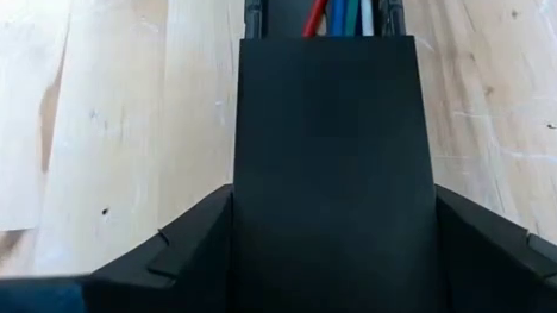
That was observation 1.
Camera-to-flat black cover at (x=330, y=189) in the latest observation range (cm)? 9.5 cm
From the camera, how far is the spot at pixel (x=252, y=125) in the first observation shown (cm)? 10.1 cm
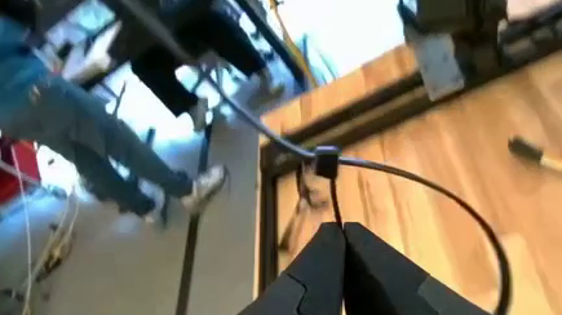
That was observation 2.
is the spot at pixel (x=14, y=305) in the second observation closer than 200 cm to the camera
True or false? false
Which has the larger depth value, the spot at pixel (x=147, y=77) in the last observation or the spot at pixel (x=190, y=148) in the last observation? the spot at pixel (x=190, y=148) in the last observation
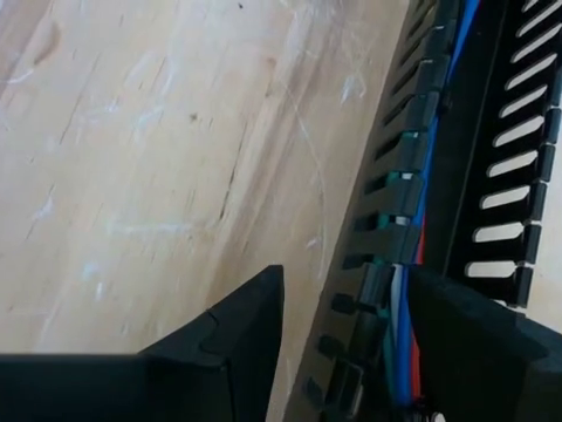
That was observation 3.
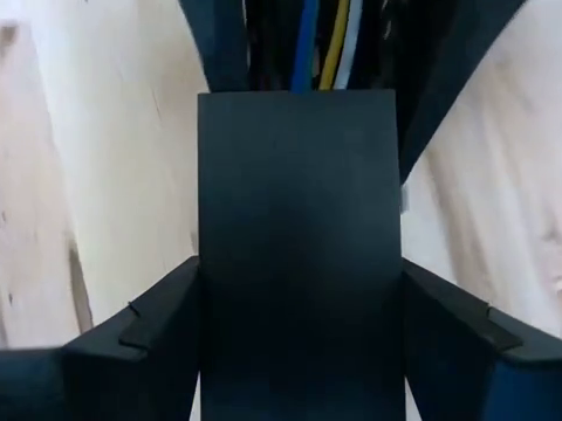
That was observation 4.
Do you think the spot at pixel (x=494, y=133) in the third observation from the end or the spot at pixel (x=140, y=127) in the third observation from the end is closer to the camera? the spot at pixel (x=494, y=133) in the third observation from the end
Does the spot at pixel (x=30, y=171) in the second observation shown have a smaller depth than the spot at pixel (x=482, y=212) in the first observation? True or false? false
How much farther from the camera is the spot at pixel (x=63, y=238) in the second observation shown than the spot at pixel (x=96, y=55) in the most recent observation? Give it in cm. 272.5 cm
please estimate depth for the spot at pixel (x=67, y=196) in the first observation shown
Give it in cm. 14.6 cm
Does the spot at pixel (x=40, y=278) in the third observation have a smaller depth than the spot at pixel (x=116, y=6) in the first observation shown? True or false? true
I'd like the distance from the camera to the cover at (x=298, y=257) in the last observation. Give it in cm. 9.1 cm
